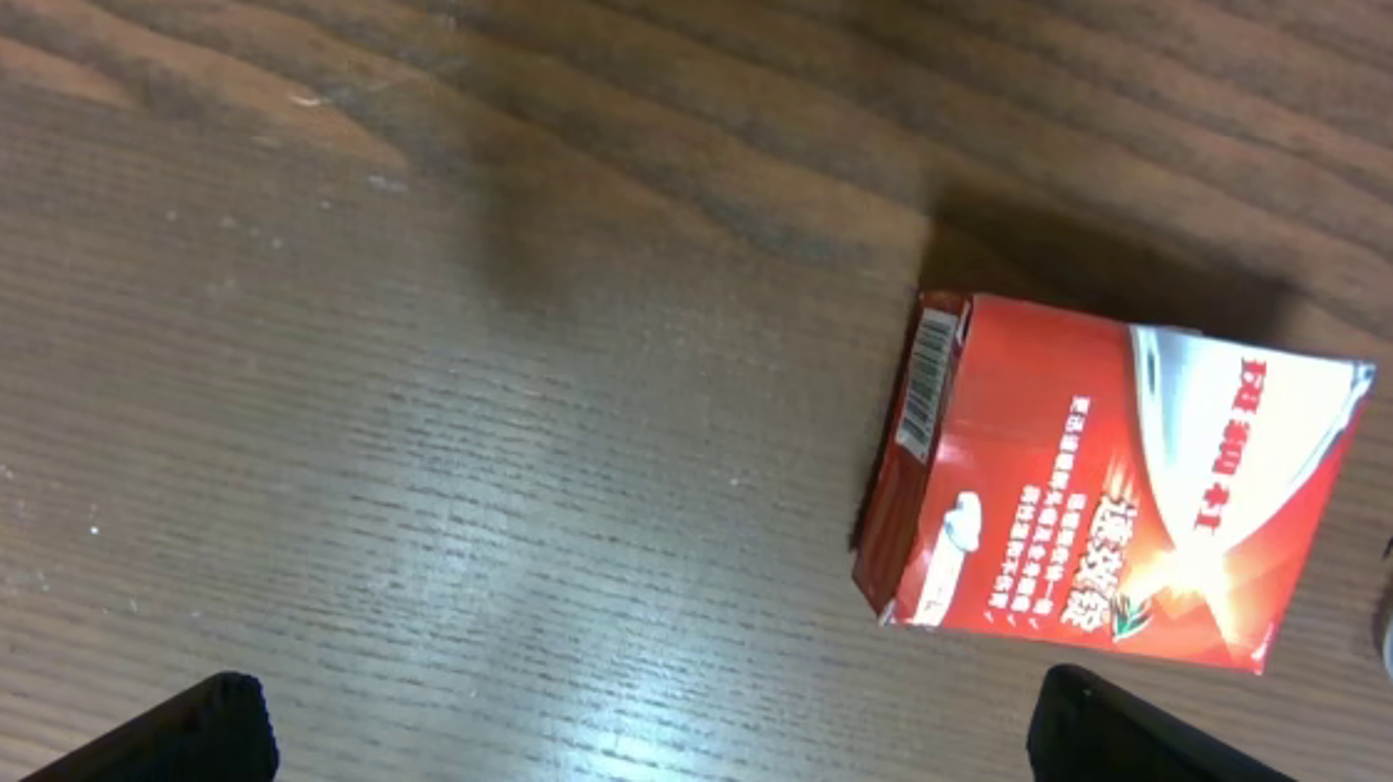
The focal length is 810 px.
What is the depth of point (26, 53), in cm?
17.2
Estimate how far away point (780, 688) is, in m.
0.21
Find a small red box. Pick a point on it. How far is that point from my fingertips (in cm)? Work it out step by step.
Where the fingertips would meet: pixel (623, 711), depth ≈ 9.5 cm
Small red box: pixel (1103, 487), depth ≈ 16.1 cm
Forward = object depth - fingertip depth = 16.1 - 9.5 = 6.6 cm
Right of the fingertips ≈ 9.6 cm
Down from the fingertips ≈ -2.1 cm
Distance = √(forward² + right² + down²) = √(6.6² + 9.6² + (-2.1)²) = 11.8 cm
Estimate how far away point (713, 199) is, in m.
0.18
